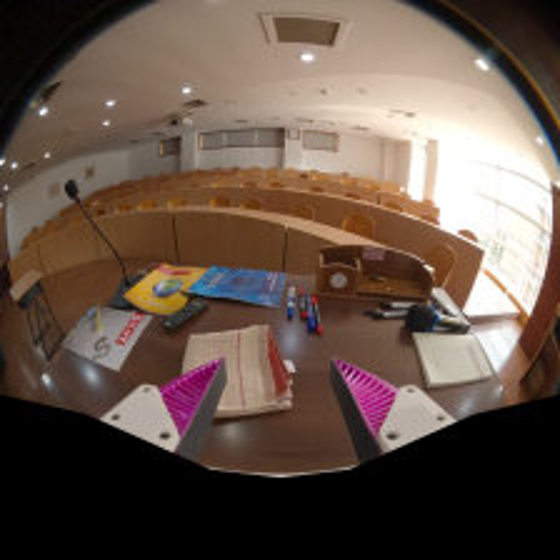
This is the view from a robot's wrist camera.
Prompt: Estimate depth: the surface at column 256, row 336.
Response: 0.43 meters

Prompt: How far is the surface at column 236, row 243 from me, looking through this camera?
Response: 2.42 meters

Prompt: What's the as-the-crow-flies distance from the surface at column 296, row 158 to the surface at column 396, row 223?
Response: 5.02 meters

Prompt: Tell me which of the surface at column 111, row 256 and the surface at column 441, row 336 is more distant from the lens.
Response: the surface at column 111, row 256

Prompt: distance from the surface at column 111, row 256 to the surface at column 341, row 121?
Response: 5.64 meters

